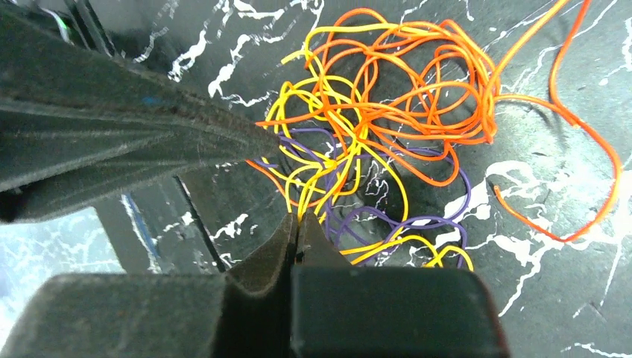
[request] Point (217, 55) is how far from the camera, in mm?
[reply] 236 millimeters
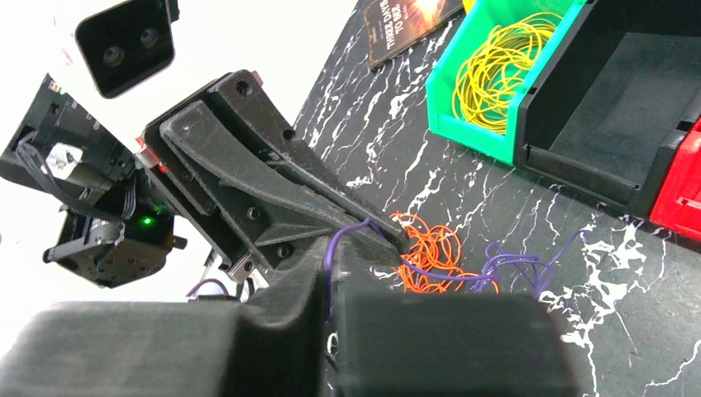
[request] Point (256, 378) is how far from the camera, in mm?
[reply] 41 millimeters
